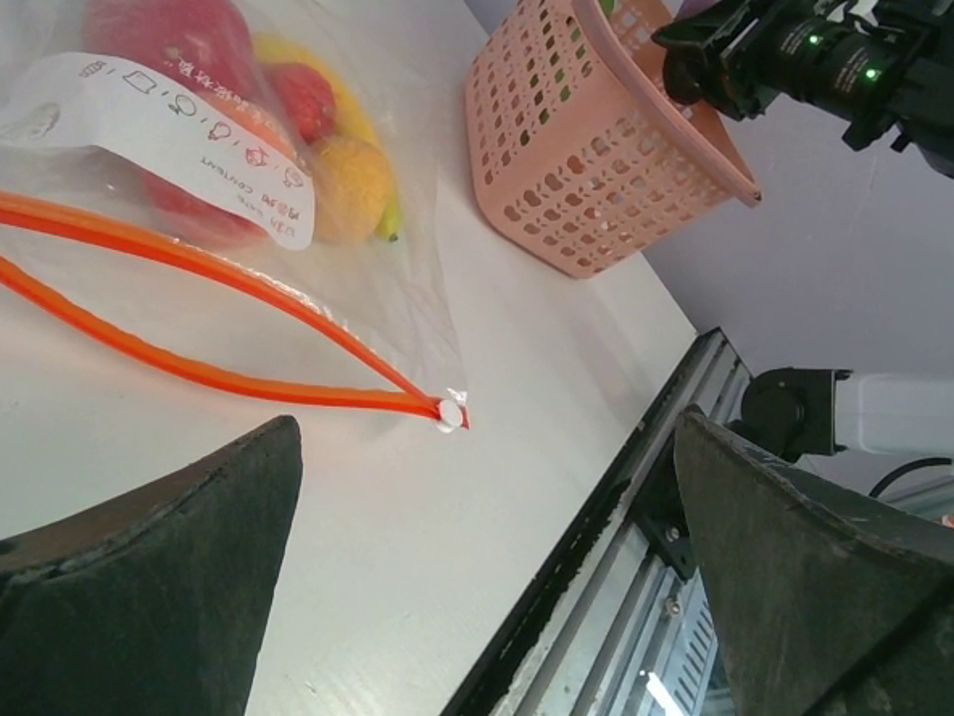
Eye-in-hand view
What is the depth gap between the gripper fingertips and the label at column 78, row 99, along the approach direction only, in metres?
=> ~0.136 metres
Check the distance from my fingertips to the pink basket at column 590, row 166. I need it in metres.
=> ~0.356 metres
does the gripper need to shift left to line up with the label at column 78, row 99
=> yes
